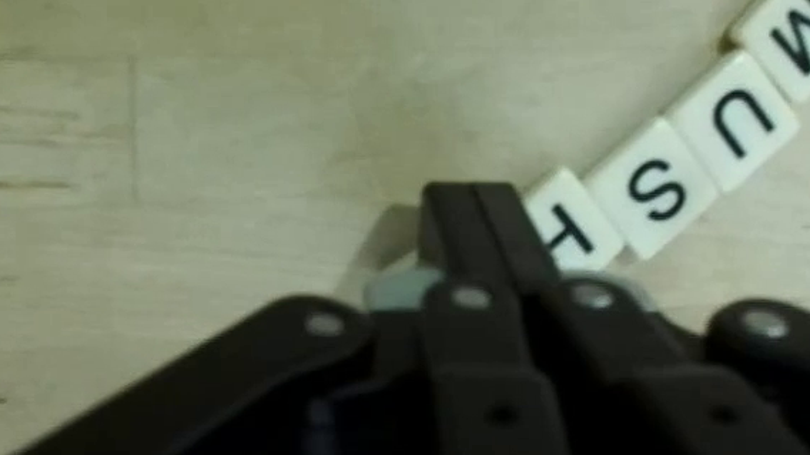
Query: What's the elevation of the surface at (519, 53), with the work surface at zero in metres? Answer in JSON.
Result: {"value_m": 0.000}
